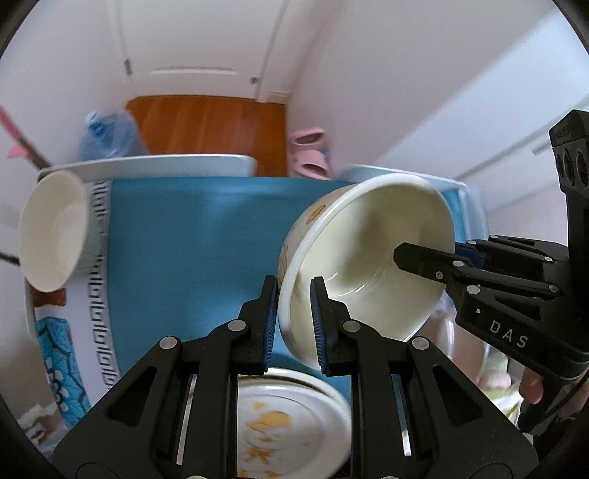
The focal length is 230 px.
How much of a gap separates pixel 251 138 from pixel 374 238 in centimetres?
107.2

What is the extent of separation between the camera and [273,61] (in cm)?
86.7

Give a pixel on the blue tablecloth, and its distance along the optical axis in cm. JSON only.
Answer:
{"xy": [191, 243], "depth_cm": 20.9}

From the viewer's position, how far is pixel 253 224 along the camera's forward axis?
228 mm

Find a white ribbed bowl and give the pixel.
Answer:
(52, 228)

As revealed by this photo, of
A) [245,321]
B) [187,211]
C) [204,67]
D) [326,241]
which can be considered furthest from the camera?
[204,67]

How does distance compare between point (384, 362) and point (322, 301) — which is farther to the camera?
point (322, 301)

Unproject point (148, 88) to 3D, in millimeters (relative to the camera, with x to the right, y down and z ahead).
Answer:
(-787, -770, 859)

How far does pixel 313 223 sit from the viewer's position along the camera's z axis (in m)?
0.099

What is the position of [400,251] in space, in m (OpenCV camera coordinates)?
(0.080, 0.017, 0.154)

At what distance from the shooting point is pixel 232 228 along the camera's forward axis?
223 mm

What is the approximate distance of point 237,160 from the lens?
0.215 metres

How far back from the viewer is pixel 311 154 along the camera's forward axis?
0.675 m

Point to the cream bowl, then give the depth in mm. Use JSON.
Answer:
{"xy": [368, 258], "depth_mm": 171}

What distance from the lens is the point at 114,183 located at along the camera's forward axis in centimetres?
19.3

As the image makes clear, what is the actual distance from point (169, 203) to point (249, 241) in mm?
94

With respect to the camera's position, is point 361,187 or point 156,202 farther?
point 156,202

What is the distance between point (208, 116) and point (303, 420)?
1.270m

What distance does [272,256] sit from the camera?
8.88 inches
